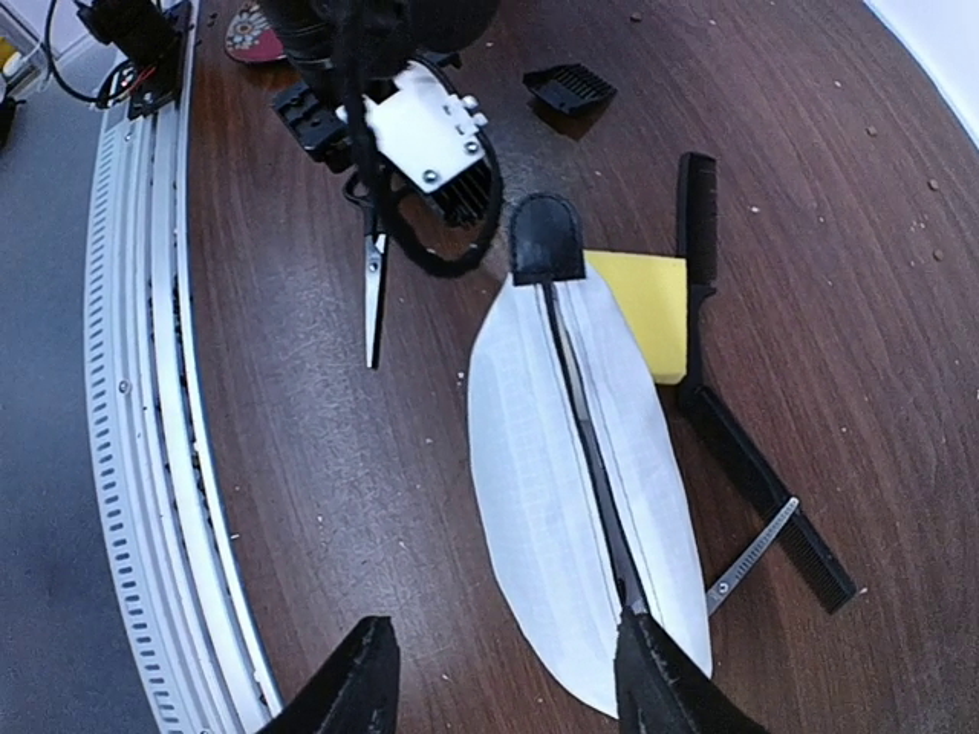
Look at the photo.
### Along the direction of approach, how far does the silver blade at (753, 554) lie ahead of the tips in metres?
0.136 m

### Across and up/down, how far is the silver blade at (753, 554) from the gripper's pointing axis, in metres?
Right: 0.148 m, down: 0.122 m

